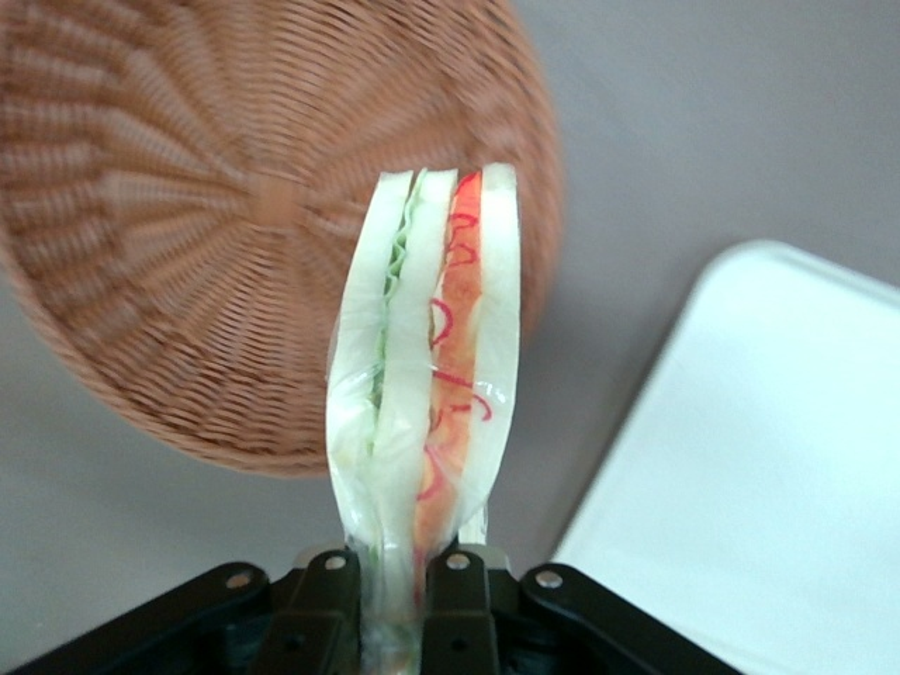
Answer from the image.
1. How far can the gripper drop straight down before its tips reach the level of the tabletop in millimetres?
172mm
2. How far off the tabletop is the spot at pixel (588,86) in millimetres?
0mm
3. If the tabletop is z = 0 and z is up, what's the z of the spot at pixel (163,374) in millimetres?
30mm
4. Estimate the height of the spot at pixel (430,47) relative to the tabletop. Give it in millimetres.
17mm
